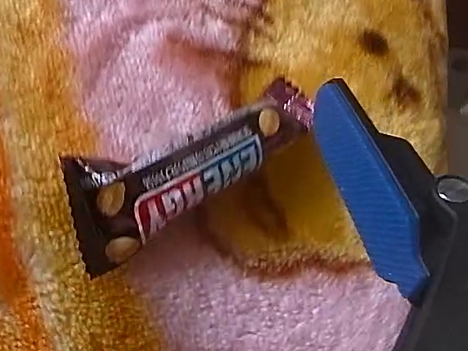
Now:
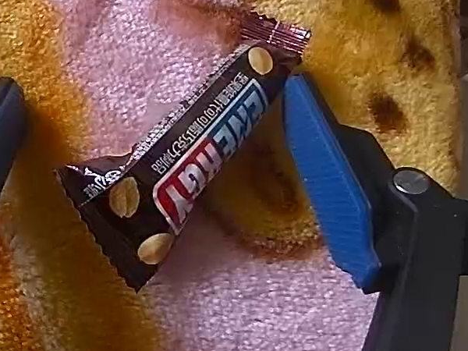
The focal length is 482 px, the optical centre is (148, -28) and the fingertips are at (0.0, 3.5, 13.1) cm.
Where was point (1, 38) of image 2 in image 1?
[20, 78]
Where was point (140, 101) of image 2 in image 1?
[146, 136]
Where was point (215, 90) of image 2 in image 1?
[220, 135]
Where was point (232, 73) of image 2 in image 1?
[238, 125]
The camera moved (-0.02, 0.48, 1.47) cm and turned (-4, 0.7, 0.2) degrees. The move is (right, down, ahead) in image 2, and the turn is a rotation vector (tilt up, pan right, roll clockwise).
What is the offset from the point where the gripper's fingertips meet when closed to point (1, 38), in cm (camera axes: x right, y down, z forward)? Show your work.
In image 1: (20, 78)
Lens distortion: small
Corrected for the turn = (20, 78) rotated by (4, -0.7, -0.2) degrees = (16, 44)
Shift in x = 16 − 1 = 15 px
Pixels from centre = 16 − 148 = -132 px
Depth = (focal length × move right − pixels from centre × move ahead) ÷ shift = (482 × (-0.02) − (-132) × 1.47) ÷ 15 = (-9.64 − (-194.04)) ÷ 15 = 184.4 ÷ 15 = 12.3 cm
Right of the camera ≈ -3.9 cm
Down from the camera ≈ 1.8 cm
Offset = (right, down, depth) − fingertips = (-3.9, 1.8, 12.3) − (0.0, 3.5, 13.1) = (-3.9, -1.7, -0.8) cm
Between the fingers? no
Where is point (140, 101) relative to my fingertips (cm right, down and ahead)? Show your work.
In image 1: (146, 136)
Lens distortion: small
Corrected for the turn = (146, 136) rotated by (4, -0.7, -0.2) degrees = (141, 99)
Shift in y = 99 − 101 = -2 px, too small to triangulate
Depth ≈ 12.5 cm
Right of the camera = (x − centre x) × depth ÷ focal length = (140 − 148) × 12.5 ÷ 482 = -0.2 cm
Down from the camera = (y − centre y) × depth ÷ focal length = (101 − (-28)) × 12.5 ÷ 482 = 3.3 cm
Offset = (right, down, depth) − fingertips = (-0.2, 3.3, 12.5) − (0.0, 3.5, 13.1) = (-0.2, -0.2, -0.6) cm
Between the fingers? yes
